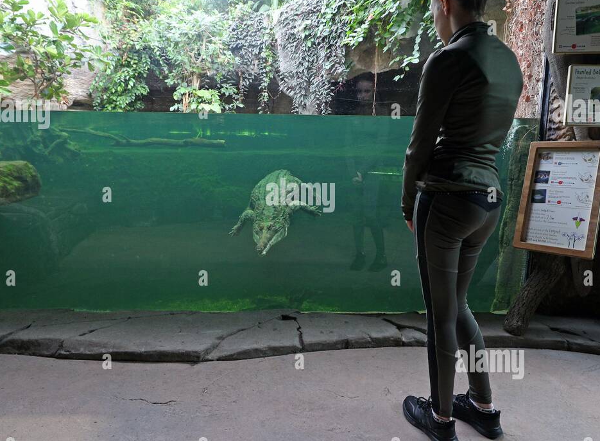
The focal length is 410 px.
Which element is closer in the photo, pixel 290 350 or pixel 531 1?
pixel 290 350

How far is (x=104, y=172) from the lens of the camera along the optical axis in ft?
12.5

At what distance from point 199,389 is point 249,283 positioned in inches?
67.9

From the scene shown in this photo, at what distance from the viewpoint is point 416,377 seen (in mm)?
2307

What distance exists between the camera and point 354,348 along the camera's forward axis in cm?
276

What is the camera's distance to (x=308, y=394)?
6.89 ft

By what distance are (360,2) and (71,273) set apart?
4.69m

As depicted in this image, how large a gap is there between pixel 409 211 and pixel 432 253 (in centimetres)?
18

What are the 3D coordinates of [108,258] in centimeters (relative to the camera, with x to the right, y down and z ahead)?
(-179, 36, 380)

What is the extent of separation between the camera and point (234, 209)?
3.93 metres

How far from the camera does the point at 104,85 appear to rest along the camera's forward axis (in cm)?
615

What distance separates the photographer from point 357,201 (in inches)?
148

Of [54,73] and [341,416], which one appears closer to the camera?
[341,416]

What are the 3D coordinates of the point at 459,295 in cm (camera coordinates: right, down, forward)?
(63, 30, 161)

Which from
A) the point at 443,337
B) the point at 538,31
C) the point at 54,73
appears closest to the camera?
the point at 443,337

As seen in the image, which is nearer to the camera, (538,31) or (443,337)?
(443,337)

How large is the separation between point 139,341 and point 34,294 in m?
1.65

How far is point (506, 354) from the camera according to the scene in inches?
103

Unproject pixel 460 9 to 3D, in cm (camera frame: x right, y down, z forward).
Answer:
(57, -75, 145)

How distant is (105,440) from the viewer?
167 centimetres

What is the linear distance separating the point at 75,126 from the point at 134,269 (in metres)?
1.46

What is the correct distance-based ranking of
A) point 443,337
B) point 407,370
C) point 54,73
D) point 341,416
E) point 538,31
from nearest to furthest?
point 443,337 < point 341,416 < point 407,370 < point 538,31 < point 54,73

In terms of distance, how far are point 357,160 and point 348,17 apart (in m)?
2.94
